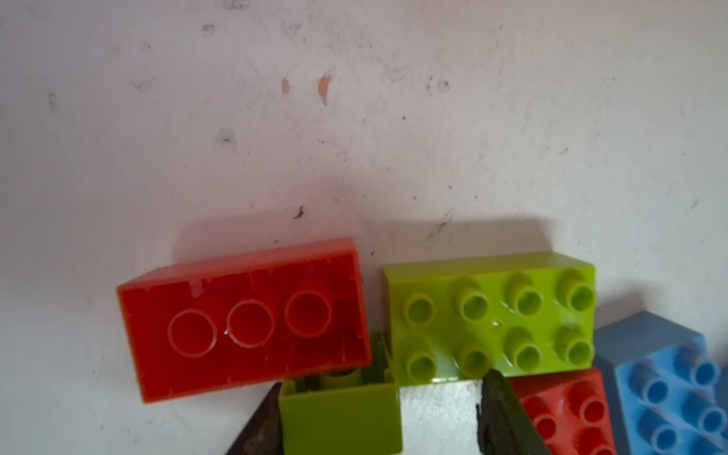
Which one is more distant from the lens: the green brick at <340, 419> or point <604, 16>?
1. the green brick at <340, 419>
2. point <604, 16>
2
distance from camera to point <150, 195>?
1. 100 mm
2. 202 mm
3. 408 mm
1
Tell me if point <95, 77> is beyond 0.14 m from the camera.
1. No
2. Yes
1
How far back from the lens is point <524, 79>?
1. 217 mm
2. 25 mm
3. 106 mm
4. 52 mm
3
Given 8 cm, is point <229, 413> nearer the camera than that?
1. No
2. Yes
1
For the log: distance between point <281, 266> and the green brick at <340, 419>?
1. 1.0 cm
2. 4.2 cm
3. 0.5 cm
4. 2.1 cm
2
